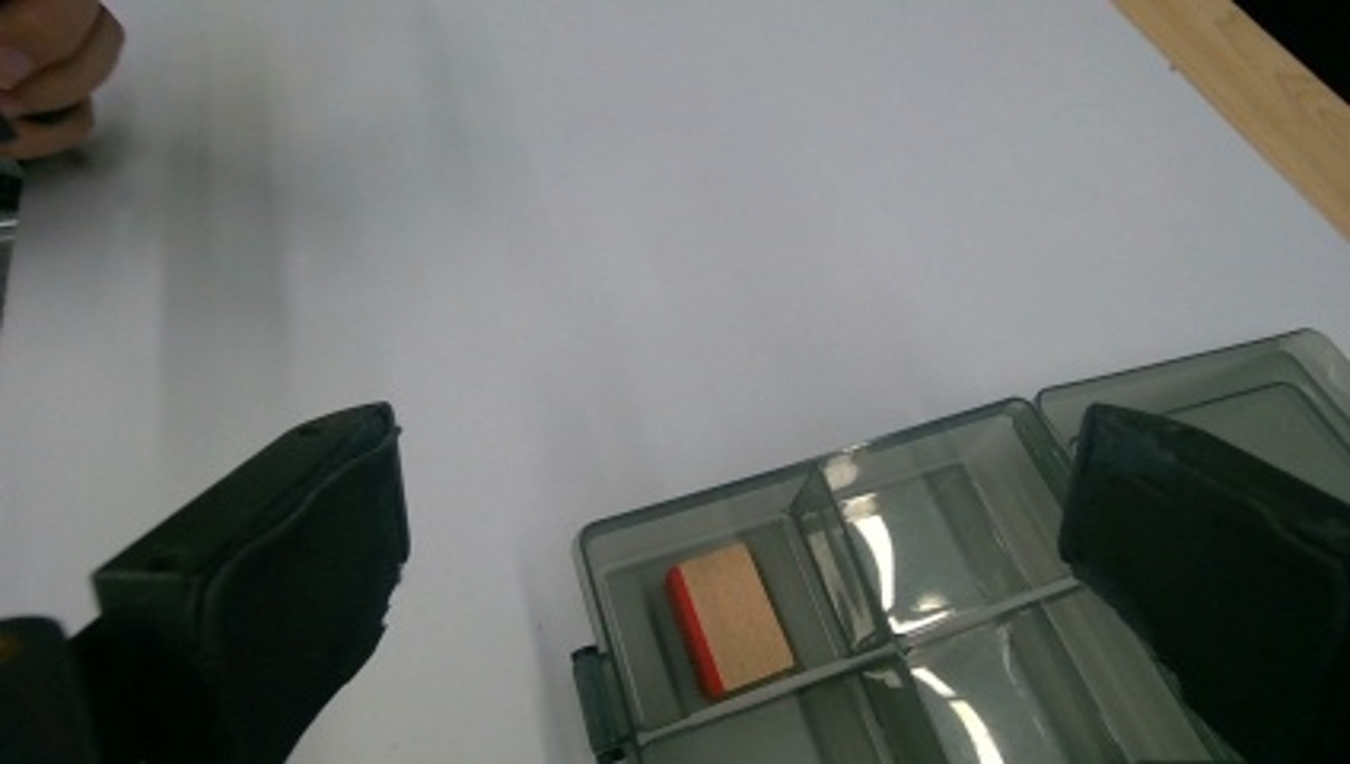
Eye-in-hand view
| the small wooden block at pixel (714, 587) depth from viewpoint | 19.0 centimeters |
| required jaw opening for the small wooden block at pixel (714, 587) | 2.4 centimeters |
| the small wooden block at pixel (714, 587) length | 3.4 centimeters |
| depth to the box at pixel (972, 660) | 19.8 centimeters |
